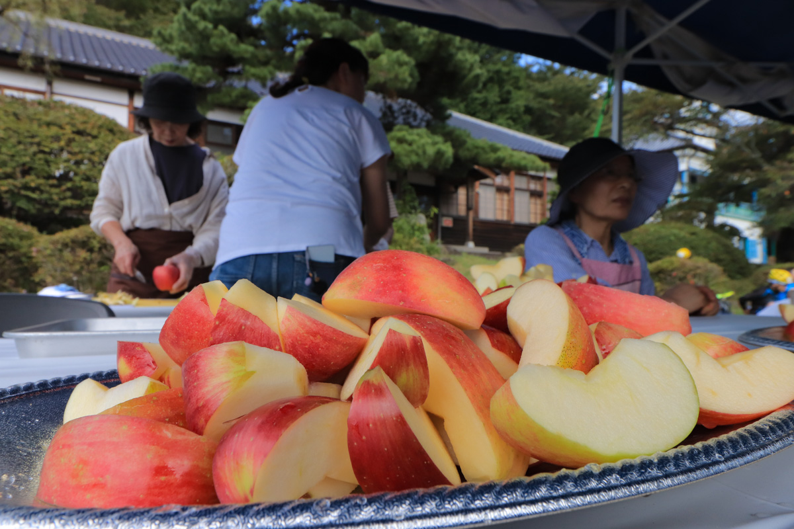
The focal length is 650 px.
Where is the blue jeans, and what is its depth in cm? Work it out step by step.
Location: (281, 274)
Opposite edges: (213, 272), (352, 261)
Size in the image = √((352 - 213)² + (272 - 261)²) = 139 px
Real size ≈ 34.6 cm
Distance from the camera = focal length × real size / size in the image = 650 × 34.6 / 139 = 161.8 cm
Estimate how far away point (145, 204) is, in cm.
247.5
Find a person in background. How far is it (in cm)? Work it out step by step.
Location: (306, 178)
Opposite edges: (274, 295), (346, 43)
Size in the image = √((346 - 274)² + (295 - 43)²) = 262 px
Real size ≈ 66.1 cm
Distance from the camera = focal length × real size / size in the image = 650 × 66.1 / 262 = 164.0 cm
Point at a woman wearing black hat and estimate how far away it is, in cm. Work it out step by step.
Location: (162, 194)
Opposite edges: (151, 295), (173, 74)
Size in the image = √((173 - 151)² + (295 - 74)²) = 222 px
Real size ≈ 85.0 cm
Distance from the camera = focal length × real size / size in the image = 650 × 85.0 / 222 = 248.9 cm
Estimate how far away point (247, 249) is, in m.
1.608
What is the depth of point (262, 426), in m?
0.530
